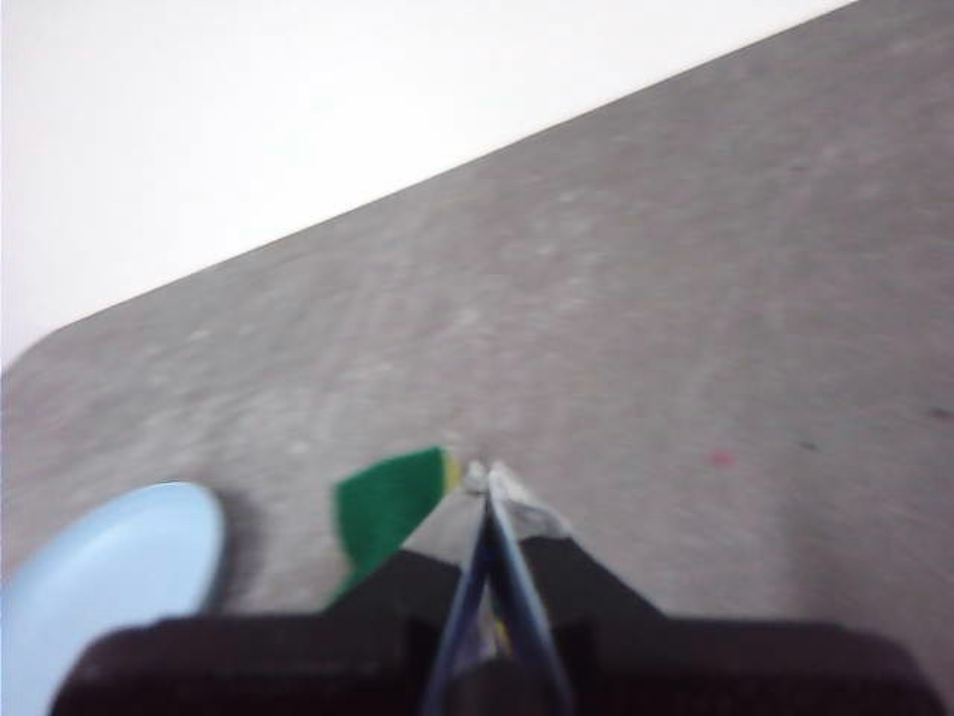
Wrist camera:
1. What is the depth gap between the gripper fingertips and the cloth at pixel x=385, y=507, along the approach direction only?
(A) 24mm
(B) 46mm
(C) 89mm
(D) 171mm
D
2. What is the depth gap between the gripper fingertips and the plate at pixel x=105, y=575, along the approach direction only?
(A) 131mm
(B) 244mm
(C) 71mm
B
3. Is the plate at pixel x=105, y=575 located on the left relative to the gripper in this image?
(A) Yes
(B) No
A
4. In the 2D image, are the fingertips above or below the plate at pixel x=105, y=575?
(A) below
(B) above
B
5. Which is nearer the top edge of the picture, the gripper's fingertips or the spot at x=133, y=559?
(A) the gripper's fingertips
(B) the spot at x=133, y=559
A
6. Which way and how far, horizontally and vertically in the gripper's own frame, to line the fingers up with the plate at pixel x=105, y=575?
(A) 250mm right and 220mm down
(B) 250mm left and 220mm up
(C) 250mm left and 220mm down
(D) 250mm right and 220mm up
C
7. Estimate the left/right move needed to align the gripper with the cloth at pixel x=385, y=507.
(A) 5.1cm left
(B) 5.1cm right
A
